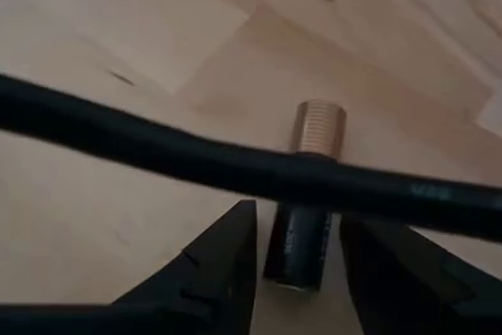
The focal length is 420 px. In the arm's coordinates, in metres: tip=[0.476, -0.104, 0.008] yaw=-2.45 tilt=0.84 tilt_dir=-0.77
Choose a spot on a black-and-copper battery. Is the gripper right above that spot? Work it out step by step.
Black-and-copper battery: pixel (299, 239)
Where the gripper would land: (296, 219)
Error right in the picture ~ 0.000 m
Error up in the picture ~ -0.008 m
Picture right, in the arm's axes = (cos(yaw), sin(yaw)) = (cos(-2.45), sin(-2.45)) = (-0.770, -0.638)
Picture up, in the arm's axes = (-sin(yaw), cos(yaw)) = (0.638, -0.770)
Move = error right * picture right + error up * picture up = 0.000 * (-0.770, -0.638) + (-0.008) * (0.638, -0.770) = (-0.005, 0.006) m
New position = tip + move = (0.476, -0.104) + (-0.005, 0.006) = (0.471, -0.098) m
Length of the move = sqrt((-0.005)**2 + 0.006**2) = 0.008 m
Lined up (within 0.02 m)? 0.008 < 0.02, so yes
